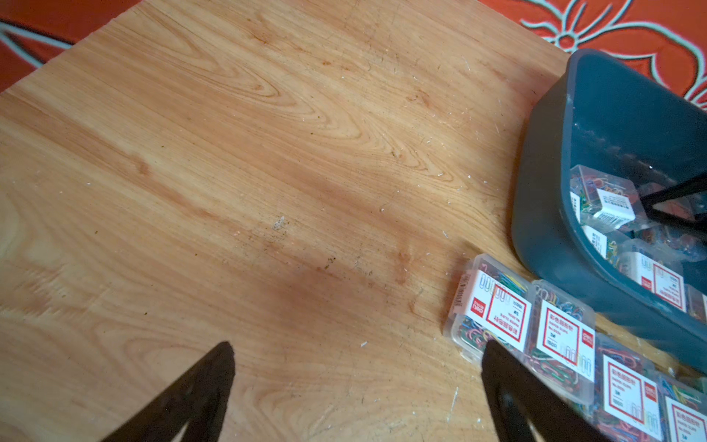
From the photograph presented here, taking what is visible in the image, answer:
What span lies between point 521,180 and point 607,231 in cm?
8.9

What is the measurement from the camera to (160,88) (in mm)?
211

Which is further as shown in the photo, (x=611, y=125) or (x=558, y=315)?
(x=611, y=125)

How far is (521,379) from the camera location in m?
0.07

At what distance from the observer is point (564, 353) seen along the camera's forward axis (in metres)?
0.18

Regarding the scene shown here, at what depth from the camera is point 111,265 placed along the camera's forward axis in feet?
0.52

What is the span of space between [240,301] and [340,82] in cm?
21.4

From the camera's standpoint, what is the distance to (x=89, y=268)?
0.16 m

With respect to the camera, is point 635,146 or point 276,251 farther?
point 635,146

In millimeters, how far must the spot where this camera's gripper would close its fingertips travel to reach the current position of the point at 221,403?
51

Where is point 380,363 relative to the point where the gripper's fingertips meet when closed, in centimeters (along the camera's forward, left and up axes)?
(7.8, -1.6, -4.7)

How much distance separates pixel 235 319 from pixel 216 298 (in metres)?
0.02

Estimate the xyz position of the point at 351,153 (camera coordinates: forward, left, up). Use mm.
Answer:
(230, 6, 53)

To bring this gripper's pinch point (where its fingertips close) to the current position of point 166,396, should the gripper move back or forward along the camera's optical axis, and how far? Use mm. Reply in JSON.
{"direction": "back", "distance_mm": 27}

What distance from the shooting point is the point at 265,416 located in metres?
0.15

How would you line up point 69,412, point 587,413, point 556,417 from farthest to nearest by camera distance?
point 587,413
point 69,412
point 556,417

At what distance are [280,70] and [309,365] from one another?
24.6cm

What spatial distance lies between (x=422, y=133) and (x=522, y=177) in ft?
0.35

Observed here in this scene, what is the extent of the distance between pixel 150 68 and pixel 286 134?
0.13 meters

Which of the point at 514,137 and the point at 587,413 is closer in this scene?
the point at 587,413

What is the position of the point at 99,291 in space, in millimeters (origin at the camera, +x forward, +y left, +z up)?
(153, 160, -45)

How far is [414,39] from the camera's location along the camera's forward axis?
313 mm

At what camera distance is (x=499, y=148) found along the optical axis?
0.28m

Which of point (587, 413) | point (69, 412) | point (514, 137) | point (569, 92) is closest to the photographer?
point (69, 412)

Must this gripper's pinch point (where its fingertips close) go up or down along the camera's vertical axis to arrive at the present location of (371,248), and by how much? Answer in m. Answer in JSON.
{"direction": "up", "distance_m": 0.024}

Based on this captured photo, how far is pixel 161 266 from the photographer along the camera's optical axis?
0.17m

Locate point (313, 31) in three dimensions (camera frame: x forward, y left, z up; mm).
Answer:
(277, 50, 192)
